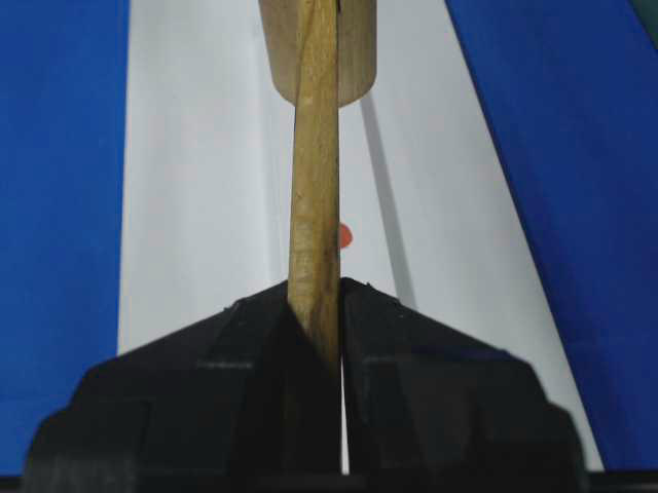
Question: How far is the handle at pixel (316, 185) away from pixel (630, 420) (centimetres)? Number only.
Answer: 26.8

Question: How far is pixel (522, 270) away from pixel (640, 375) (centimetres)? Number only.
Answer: 8.0

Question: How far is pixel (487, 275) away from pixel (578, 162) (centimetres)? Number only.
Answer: 10.9

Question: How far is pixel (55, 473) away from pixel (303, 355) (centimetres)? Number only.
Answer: 6.3

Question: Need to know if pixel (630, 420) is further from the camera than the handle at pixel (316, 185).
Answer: yes

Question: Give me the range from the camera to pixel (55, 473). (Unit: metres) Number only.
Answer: 0.064

